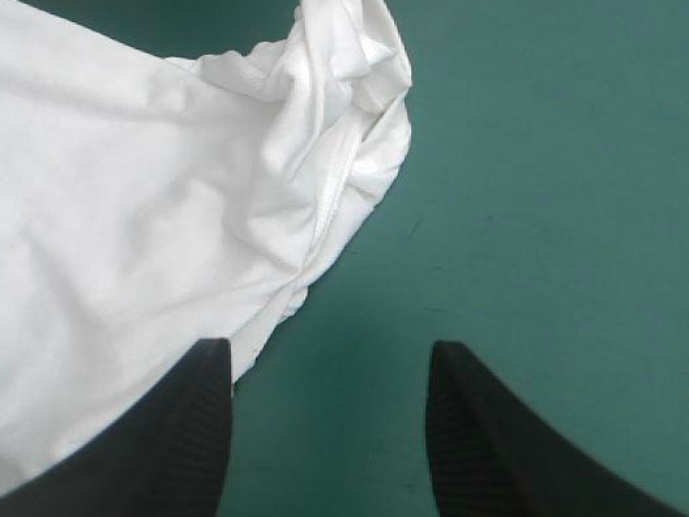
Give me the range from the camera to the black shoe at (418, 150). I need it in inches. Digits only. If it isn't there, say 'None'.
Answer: None
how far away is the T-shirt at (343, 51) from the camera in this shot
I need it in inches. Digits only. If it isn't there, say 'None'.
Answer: 12.4
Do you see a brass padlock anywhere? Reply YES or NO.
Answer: NO
